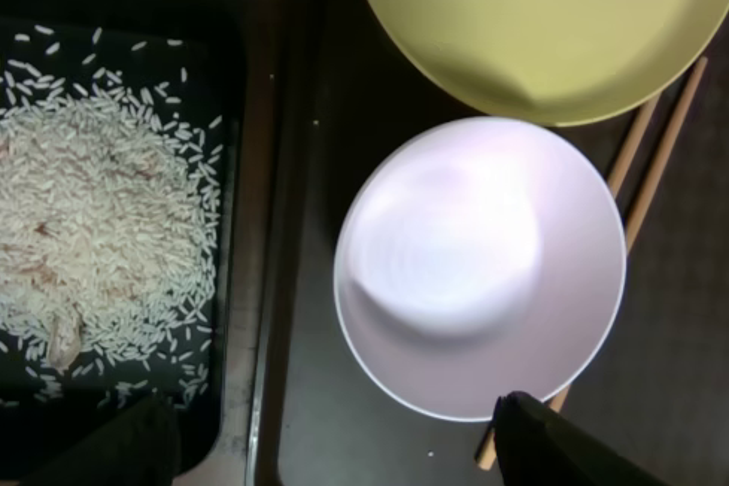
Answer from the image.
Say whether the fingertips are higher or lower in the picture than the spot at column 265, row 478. higher
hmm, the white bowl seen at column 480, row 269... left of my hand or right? right
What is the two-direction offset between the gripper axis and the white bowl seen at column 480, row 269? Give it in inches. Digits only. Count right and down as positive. (2.8, 1.6)
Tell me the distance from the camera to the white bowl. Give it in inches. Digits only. 9.2
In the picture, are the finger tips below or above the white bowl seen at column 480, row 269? below
